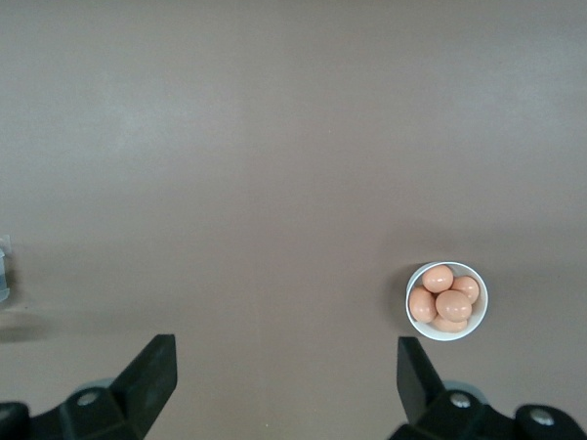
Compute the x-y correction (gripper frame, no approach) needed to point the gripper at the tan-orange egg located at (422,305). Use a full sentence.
The in-plane displacement from the gripper axis to the tan-orange egg located at (422,305) amounts to 6.6 inches right and 4.9 inches down.

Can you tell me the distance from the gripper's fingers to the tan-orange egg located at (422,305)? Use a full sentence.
The Euclidean distance from the gripper fingertips to the tan-orange egg located at (422,305) is 16.4 inches.

